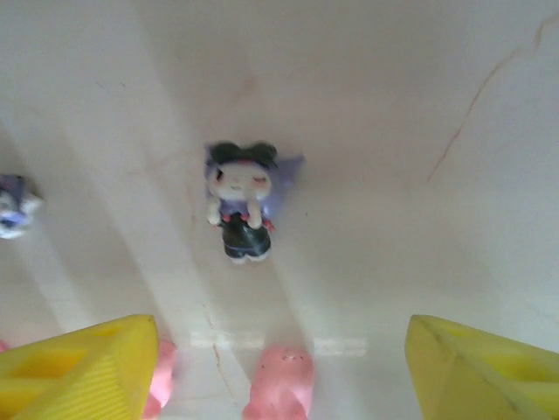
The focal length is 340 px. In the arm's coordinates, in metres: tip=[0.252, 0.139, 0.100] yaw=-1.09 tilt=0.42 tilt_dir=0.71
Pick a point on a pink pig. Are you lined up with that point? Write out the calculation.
Pink pig: pixel (284, 380)
Where the gripper would land: (298, 264)
Offset right in the image ≈ -0.005 m
Offset up in the image ≈ -0.050 m
Image right, in the arm's axes = (cos(yaw), sin(yaw)) = (cos(-1.09), sin(-1.09)) = (0.462, -0.887)
Image up, in the arm's axes = (-sin(yaw), cos(yaw)) = (0.887, 0.462)
Move = offset right · image right + offset up · image up = -0.005 · (0.462, -0.887) + (-0.050) · (0.887, 0.462) = (-0.047, -0.019) m
Goal = tip + move = (0.252, 0.139) + (-0.047, -0.019) = (0.205, 0.120) m
Length of the move = √((-0.047)² + (-0.019)²) = 0.051 m
Lined up (within 0.02 m)? 0.051 ≥ 0.02, so no
